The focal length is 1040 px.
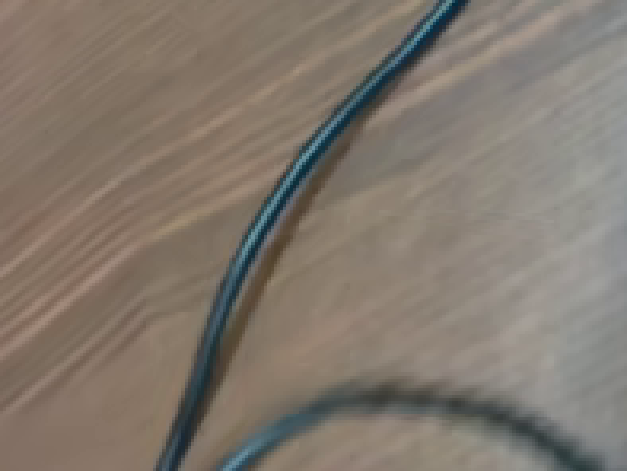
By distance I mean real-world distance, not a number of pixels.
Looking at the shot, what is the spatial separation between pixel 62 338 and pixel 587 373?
15.3cm

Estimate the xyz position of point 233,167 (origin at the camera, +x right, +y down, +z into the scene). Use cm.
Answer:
(-1.9, -1.8, 28.0)

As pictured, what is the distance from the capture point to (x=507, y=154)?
0.775 feet

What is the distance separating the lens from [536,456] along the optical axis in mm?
228

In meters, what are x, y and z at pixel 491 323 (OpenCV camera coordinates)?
(0.041, 0.020, 0.236)

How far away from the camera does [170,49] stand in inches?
11.58

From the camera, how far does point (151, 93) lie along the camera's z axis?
297 millimetres

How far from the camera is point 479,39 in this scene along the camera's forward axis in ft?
0.793

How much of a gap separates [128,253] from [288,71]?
0.068 m

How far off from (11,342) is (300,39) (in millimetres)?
123

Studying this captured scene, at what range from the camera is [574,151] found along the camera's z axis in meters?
0.227

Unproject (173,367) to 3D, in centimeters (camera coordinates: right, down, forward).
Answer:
(-3.4, 3.4, 28.6)

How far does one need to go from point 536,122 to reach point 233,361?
3.94 inches

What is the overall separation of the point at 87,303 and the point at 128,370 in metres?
0.024

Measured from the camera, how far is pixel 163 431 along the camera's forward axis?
0.942 feet

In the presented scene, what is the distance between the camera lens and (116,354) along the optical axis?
298mm

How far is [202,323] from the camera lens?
0.282m
